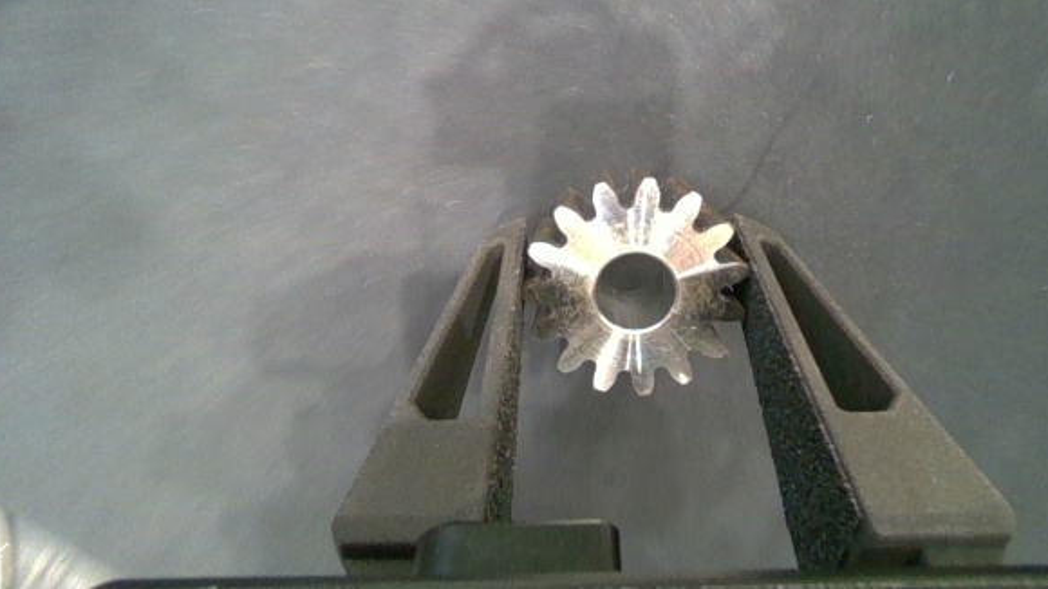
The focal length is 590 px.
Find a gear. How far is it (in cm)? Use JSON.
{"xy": [627, 291], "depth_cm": 11.3}
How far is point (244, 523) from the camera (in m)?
0.185
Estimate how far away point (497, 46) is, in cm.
14.2
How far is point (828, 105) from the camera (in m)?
0.145
